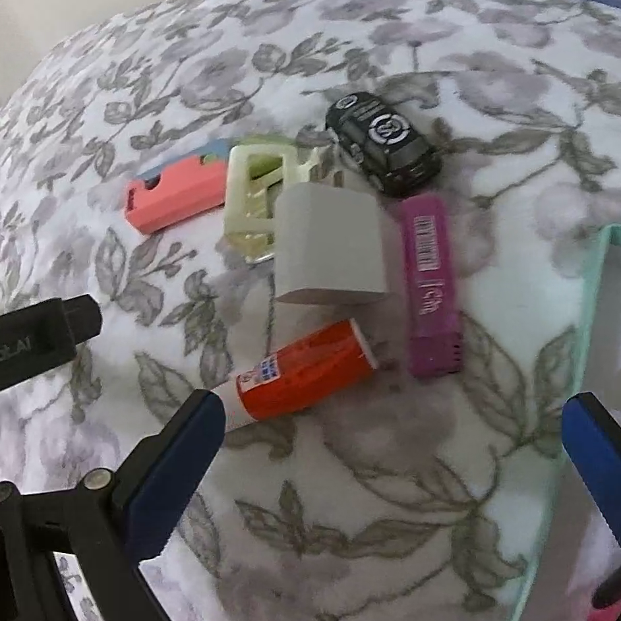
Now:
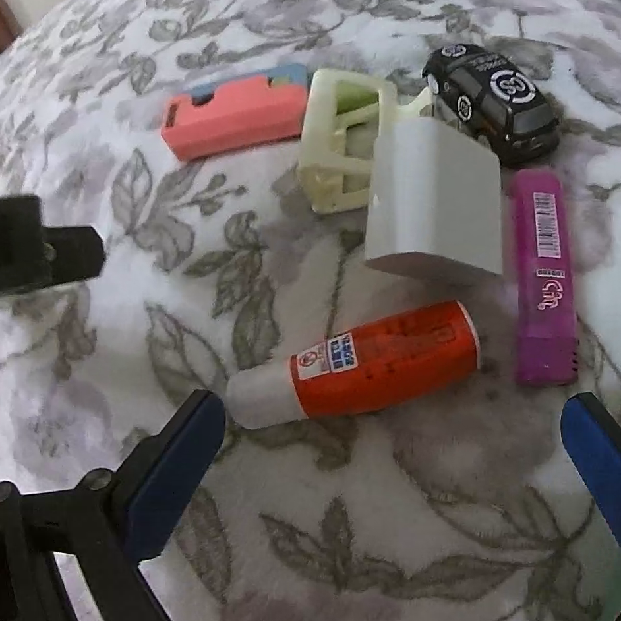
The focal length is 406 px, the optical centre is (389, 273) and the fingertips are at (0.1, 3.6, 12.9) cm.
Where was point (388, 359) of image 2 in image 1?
[299, 369]
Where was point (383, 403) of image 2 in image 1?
[304, 403]
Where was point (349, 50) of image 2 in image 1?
[264, 116]
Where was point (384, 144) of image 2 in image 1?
[281, 206]
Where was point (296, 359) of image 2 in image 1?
[240, 378]
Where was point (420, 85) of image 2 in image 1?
[326, 136]
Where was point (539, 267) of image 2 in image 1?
[421, 279]
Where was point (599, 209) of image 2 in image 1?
[483, 217]
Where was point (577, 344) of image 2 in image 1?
[461, 338]
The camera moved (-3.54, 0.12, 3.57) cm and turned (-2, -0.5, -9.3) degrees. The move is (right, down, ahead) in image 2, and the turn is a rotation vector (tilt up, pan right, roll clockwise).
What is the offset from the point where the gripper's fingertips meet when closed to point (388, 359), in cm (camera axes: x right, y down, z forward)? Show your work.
Same point in image 1: (299, 369)
Lens distortion: small
With the camera's turn undone = (299, 369) rotated by (2, 0.5, 9.3) degrees = (290, 339)
Parallax in x = 290 - 388 = -98 px
Pixels from centre = 290 - 389 = -99 px
Depth = (focal length × move right - pixels from centre × move ahead) / parallax = (406 × (-3.54) - (-99) × 3.57) / (-98) = (-1437.24 - (-353.43)) / (-98) = -1083.81 / (-98) = 11.1 cm
Right of the camera = (x - centre x) × depth / focal length = (388 - 389) × 11.1 / 406 = 0.0 cm
Down from the camera = (y - centre y) × depth / focal length = (359 - 273) × 11.1 / 406 = 2.4 cm
Offset = (right, down, depth) - fingertips = (0.0, 2.4, 11.1) - (0.1, 3.6, 12.9) = (-0.1, -1.2, -1.8) cm
Would closing now pinch that exact spot? maybe
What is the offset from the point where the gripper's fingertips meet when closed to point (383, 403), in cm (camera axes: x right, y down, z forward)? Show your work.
Same point in image 1: (304, 403)
Lens distortion: small
With the camera's turn undone = (304, 403) rotated by (2, 0.5, 9.3) degrees = (290, 372)
Parallax in x = 290 - 383 = -93 px
Pixels from centre = 290 - 389 = -99 px
Depth = (focal length × move right - pixels from centre × move ahead) / parallax = (406 × (-3.54) - (-99) × 3.57) / (-93) = (-1437.24 - (-353.43)) / (-93) = -1083.81 / (-93) = 11.7 cm
Right of the camera ≈ -0.2 cm
Down from the camera ≈ 3.9 cm
Offset = (right, down, depth) - fingertips = (-0.2, 3.9, 11.7) - (0.1, 3.6, 12.9) = (-0.3, 0.3, -1.2) cm
Would closing now pinch that exact spot? yes
